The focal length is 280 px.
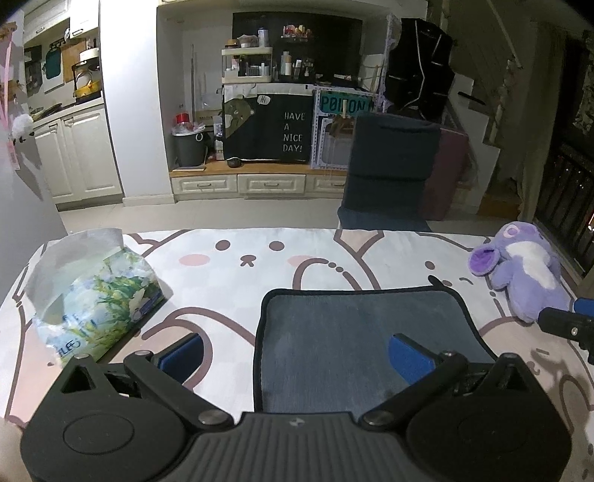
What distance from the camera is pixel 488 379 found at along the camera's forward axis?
0.065 meters

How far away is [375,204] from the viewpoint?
1.159m

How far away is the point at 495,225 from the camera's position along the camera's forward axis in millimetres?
2128

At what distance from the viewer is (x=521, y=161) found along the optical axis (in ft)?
7.129

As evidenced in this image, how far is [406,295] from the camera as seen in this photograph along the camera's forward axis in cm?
37.0

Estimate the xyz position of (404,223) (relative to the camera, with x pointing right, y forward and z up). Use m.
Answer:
(0.452, 1.130, 0.080)

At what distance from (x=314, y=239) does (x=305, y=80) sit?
159.6 centimetres

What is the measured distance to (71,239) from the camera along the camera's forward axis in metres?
0.239

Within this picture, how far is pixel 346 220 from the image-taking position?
3.691 ft

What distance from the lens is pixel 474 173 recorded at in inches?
77.98

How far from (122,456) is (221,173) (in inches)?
78.65

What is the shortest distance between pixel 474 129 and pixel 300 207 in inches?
59.67

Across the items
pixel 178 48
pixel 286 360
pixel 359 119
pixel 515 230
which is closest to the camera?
pixel 286 360

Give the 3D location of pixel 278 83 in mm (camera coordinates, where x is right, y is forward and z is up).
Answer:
(-120, 1635, 1042)

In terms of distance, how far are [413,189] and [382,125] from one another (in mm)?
337

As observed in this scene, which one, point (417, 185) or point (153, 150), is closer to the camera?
point (417, 185)

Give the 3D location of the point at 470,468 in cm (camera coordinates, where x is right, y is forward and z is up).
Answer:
(3.4, 3.2, -4.2)

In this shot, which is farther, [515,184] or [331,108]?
[515,184]

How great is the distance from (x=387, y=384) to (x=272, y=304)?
6.59 inches

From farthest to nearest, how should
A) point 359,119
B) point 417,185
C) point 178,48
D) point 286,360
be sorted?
point 178,48 → point 417,185 → point 359,119 → point 286,360

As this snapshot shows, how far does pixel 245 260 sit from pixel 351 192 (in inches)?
31.13

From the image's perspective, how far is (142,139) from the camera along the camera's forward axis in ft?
5.464

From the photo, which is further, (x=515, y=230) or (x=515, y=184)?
(x=515, y=184)
